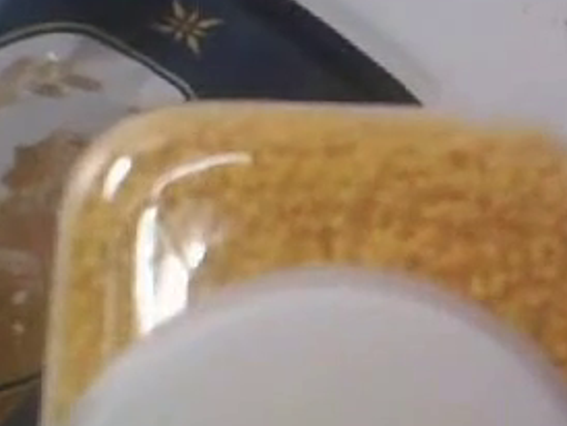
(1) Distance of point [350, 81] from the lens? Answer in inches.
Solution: 8.0 in
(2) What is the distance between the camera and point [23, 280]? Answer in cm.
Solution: 17.8 cm
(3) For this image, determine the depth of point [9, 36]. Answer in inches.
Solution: 7.2 in
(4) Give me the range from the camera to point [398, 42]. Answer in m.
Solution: 0.232 m
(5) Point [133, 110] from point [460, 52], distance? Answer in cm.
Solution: 8.6 cm
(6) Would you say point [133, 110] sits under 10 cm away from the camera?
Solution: no
